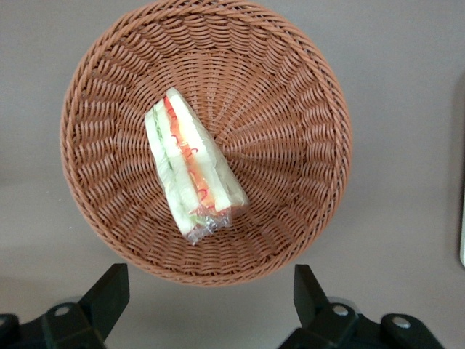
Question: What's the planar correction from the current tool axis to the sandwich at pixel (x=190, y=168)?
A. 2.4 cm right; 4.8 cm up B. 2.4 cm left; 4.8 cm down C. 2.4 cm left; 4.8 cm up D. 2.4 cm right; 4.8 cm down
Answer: C

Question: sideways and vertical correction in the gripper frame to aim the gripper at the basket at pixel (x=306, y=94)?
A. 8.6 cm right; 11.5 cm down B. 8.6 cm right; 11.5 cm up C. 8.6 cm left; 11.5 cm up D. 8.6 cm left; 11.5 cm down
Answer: B

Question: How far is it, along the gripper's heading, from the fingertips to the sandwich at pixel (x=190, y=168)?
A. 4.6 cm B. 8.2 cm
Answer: B

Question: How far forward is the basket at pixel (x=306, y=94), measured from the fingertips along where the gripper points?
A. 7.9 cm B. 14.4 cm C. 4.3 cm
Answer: B

